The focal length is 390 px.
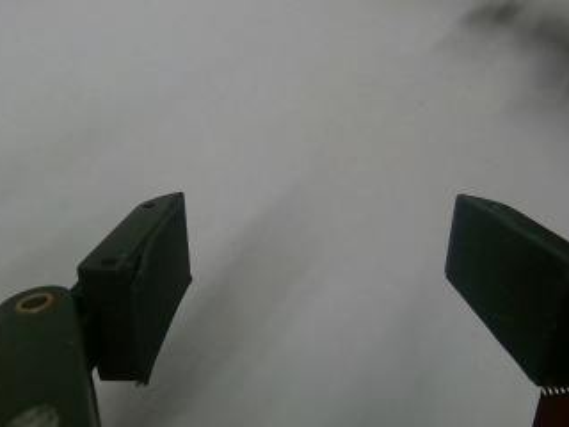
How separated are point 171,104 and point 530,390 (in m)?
0.196

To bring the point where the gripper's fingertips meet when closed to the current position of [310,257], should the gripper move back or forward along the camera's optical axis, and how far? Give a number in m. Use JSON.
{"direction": "forward", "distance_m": 0.045}

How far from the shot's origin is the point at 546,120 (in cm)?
25.7

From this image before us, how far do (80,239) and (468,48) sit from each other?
0.276 metres

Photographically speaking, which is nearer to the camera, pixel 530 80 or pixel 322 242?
pixel 322 242

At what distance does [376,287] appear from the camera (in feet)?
0.525

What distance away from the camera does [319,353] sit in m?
0.140

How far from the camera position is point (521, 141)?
23.7 cm

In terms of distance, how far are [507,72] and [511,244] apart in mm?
246

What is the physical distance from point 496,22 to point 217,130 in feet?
0.859

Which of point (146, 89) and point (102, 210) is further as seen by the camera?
point (146, 89)

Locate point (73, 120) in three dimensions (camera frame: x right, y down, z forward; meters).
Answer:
(-0.087, -0.039, 0.157)

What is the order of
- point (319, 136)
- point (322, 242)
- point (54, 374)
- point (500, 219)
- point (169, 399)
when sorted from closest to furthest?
point (54, 374), point (500, 219), point (169, 399), point (322, 242), point (319, 136)

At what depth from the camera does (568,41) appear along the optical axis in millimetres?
321

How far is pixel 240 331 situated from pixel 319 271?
4.0 centimetres

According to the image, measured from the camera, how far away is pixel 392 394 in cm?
14.0

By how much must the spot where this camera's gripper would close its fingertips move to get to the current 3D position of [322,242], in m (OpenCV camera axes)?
(0.007, 0.006, 0.050)

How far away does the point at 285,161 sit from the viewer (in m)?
0.178

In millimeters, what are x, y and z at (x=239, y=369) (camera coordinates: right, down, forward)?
(-15, 53, 130)

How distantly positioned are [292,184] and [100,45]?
113 millimetres

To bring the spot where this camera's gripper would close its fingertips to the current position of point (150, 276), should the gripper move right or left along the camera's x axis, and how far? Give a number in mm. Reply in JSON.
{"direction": "left", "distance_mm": 35}

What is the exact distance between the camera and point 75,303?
6.6 centimetres

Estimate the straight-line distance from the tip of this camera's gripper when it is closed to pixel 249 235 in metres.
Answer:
0.048

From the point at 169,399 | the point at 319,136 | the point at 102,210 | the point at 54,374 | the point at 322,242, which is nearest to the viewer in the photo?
the point at 54,374

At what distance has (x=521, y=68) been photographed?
281mm

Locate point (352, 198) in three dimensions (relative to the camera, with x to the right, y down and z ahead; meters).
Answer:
(0.032, -0.007, 0.179)

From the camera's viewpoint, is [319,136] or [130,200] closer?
[130,200]
